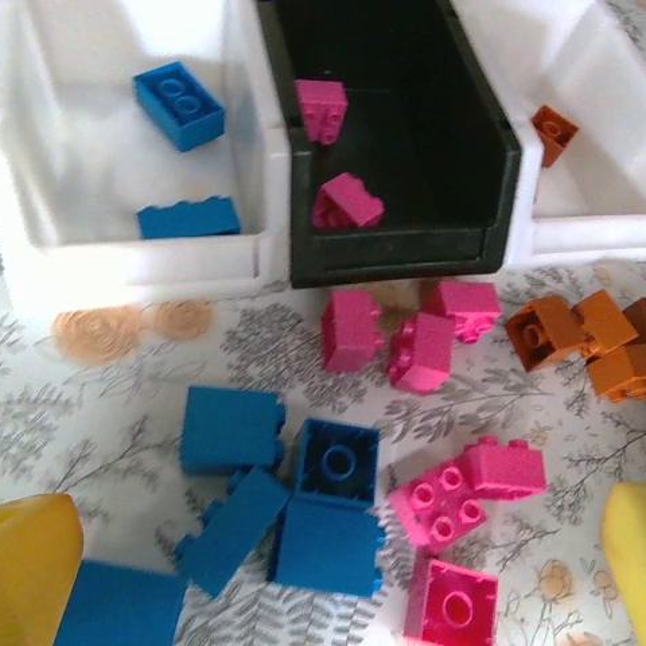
<question>Which way should I slide the crop box to centre the white tray at pixel (608, 176), left or right?</question>
<answer>right</answer>
<question>If the wrist turned the camera away from the white tray at pixel (608, 176), would it be turning right or left?</question>
<answer>left</answer>
<question>After a quarter turn to the left, which edge would the black tray at pixel (434, 162) be closer to, the top or bottom?</question>
<answer>top</answer>
